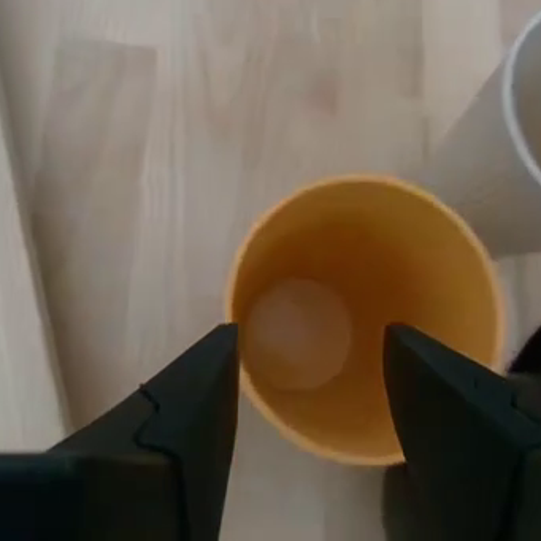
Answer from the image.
how far in front of the tool tip is the small orange cup seen at (332, 292), along the approach
Use a full sentence.
=> In the pointing direction, the distance still to close between the jaws and the small orange cup seen at (332, 292) is 0.123 m.
Give me the side offset to the small orange cup seen at (332, 292), measured from the fingertips. Use a full sentence.
=> Measured sideways from the fingers, the position of the small orange cup seen at (332, 292) is 0.020 m right.
